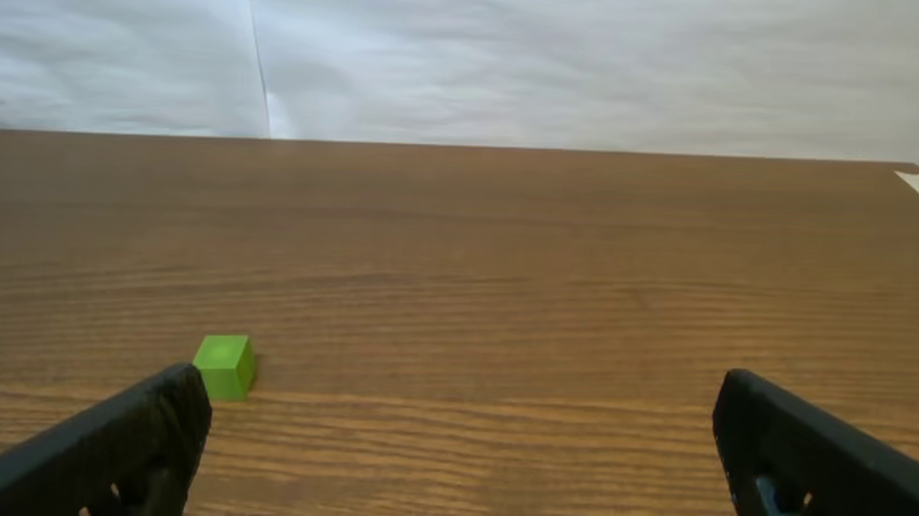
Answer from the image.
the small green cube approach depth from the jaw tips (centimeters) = 15.2
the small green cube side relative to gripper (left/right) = left
